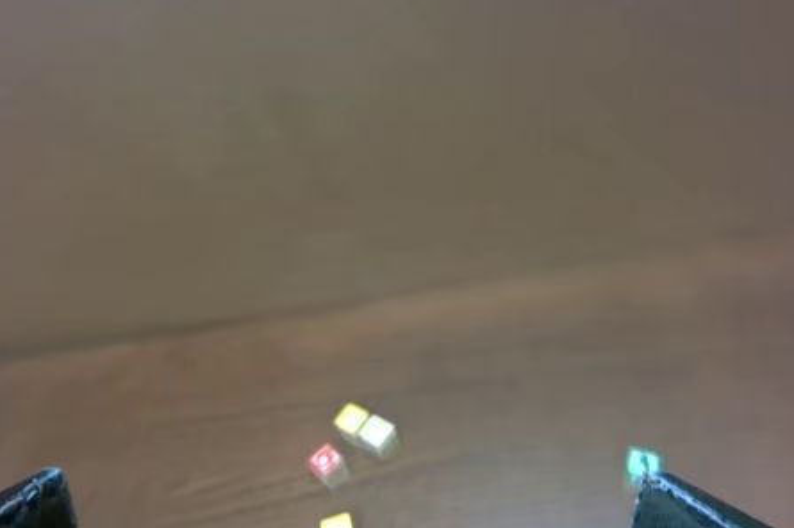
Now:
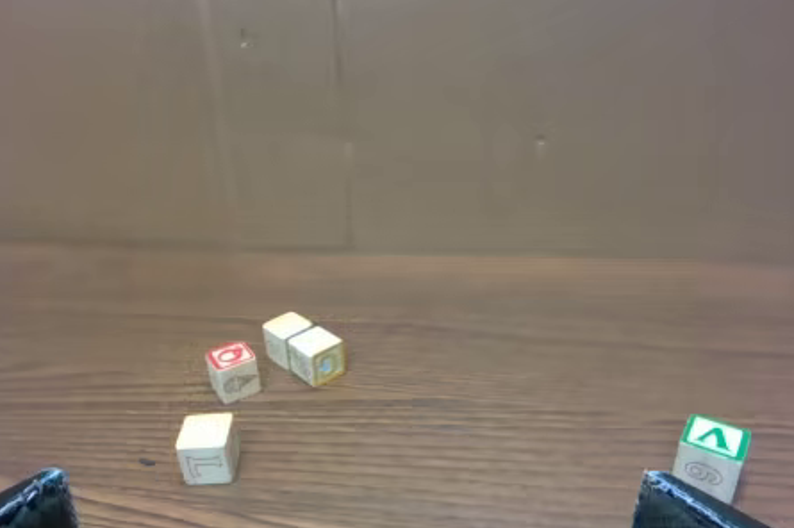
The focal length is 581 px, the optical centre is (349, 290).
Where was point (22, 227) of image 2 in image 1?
[84, 333]
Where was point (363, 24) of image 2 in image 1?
[333, 153]
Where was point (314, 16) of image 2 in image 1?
[292, 155]
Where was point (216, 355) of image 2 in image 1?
[315, 461]
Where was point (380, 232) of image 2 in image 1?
[383, 284]
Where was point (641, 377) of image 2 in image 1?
[598, 401]
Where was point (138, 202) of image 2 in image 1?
[179, 301]
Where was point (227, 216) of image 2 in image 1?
[256, 297]
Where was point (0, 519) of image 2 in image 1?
on the gripper
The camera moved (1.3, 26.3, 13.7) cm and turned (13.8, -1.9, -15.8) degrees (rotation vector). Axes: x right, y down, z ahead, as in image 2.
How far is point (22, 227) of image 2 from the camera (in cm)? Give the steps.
Match in image 1: (84, 333)
Lens distortion: small
Corrected for the turn = (84, 333) rotated by (-13.8, 1.9, 15.8) degrees = (78, 401)
Disparity in y = 401 - 227 = 174 px
Pixels from centre = 401 - 290 = 111 px
Depth = (focal length · move down - pixels from centre · move ahead) / disparity = (581 · 26.3 - 111 · 13.7) / 174 = (15280.3 - 1520.7) / 174 = 13759.6 / 174 = 79.1 cm
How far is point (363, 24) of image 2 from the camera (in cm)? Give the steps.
Match in image 1: (333, 153)
Lens distortion: small
Corrected for the turn = (333, 153) rotated by (-13.8, 1.9, 15.8) degrees = (370, 297)
Disparity in y = 297 - 24 = 273 px
Pixels from centre = 297 - 290 = 7 px
Depth = (focal length · move down - pixels from centre · move ahead) / disparity = (581 · 26.3 - 7 · 13.7) / 273 = (15280.3 - 95.9) / 273 = 15184.4 / 273 = 55.6 cm
